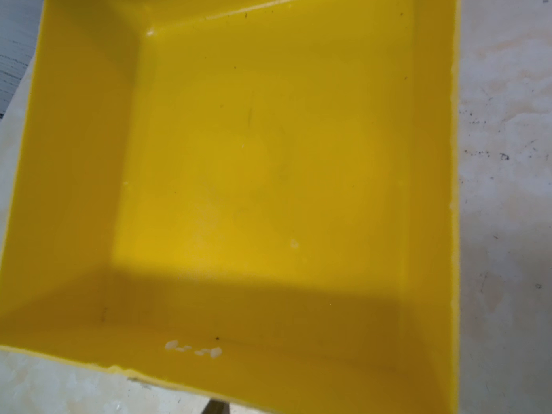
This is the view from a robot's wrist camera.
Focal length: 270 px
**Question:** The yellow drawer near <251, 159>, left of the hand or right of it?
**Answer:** left

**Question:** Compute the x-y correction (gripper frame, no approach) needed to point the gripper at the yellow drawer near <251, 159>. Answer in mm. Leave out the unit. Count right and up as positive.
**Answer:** [-16, 60]

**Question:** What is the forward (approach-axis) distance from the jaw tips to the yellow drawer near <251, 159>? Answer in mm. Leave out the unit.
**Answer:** 92

